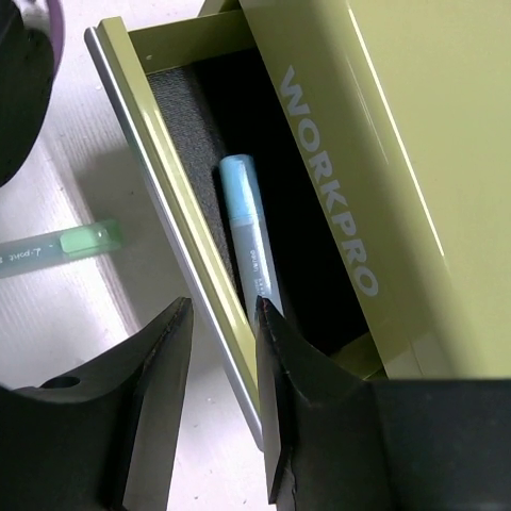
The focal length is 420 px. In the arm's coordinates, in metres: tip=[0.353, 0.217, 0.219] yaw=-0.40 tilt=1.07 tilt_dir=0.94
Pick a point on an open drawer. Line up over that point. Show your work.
Open drawer: pixel (161, 149)
Where the gripper would land: (134, 313)
Offset right in the picture ~ -0.011 m (as if seen from straight overhead; perspective puts the point's pixel right of the landing spot)
Offset up in the picture ~ 0.081 m
Picture right, in the arm's axes = (cos(yaw), sin(yaw)) = (cos(-0.40), sin(-0.40)) = (0.921, -0.389)
Picture up, in the arm's axes = (-sin(yaw), cos(yaw)) = (0.389, 0.921)
Move = offset right * picture right + offset up * picture up = -0.011 * (0.921, -0.389) + 0.081 * (0.389, 0.921) = (0.021, 0.079) m
New position = tip + move = (0.353, 0.217) + (0.021, 0.079) = (0.374, 0.296) m
Distance to move = sqrt(0.021**2 + 0.079**2) = 0.082 m
Lined up already (within 0.02 m)? 0.082 >= 0.02, so no
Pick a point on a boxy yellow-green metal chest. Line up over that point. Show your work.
Boxy yellow-green metal chest: pixel (454, 160)
Where the gripper would land: (134, 313)
Offset right in the picture ~ 0.115 m
Offset up in the picture ~ 0.072 m
Picture right, in the arm's axes = (cos(yaw), sin(yaw)) = (cos(-0.40), sin(-0.40)) = (0.921, -0.389)
Picture up, in the arm's axes = (-sin(yaw), cos(yaw)) = (0.389, 0.921)
Move = offset right * picture right + offset up * picture up = 0.115 * (0.921, -0.389) + 0.072 * (0.389, 0.921) = (0.134, 0.022) m
New position = tip + move = (0.353, 0.217) + (0.134, 0.022) = (0.487, 0.239) m
Distance to move = sqrt(0.134**2 + 0.022**2) = 0.136 m
Lined up already (within 0.02 m)? 0.136 >= 0.02, so no
